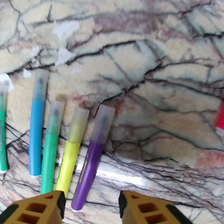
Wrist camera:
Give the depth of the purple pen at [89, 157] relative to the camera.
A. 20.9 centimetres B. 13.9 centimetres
B. 13.9 centimetres
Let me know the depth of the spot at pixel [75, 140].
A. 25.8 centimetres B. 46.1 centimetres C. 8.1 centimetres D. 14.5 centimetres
D. 14.5 centimetres
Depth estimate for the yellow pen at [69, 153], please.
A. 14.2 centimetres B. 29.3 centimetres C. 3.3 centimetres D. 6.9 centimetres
A. 14.2 centimetres
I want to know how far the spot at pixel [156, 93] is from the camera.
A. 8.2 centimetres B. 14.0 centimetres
B. 14.0 centimetres
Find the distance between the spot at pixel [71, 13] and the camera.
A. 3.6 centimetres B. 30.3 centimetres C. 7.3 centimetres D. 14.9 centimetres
D. 14.9 centimetres
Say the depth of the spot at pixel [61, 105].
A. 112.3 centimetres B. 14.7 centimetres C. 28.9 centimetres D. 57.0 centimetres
B. 14.7 centimetres
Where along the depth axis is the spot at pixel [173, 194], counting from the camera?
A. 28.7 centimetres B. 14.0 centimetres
B. 14.0 centimetres
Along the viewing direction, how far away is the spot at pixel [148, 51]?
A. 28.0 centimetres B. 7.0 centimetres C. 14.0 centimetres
C. 14.0 centimetres
